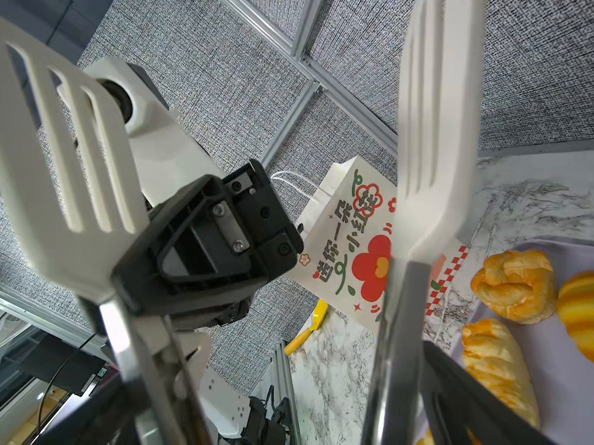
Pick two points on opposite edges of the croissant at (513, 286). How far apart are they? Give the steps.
Physical span ≈ 8.3 cm
Endpoints: (513, 251), (514, 320)
Span in pixels = √((514 - 513)² + (320 - 251)²) = 69 px
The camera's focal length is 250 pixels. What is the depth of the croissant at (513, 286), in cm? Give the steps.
Distance from the camera = focal length × physical span / span in pixels = 250 × 8.3 / 69 = 30.1 cm
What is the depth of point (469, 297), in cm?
40.4
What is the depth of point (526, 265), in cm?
31.1
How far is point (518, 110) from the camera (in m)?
0.436
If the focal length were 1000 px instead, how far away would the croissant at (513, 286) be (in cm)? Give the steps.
Distance from the camera = focal length × physical span / span in pixels = 1000 × 8.3 / 69 = 120.3 cm
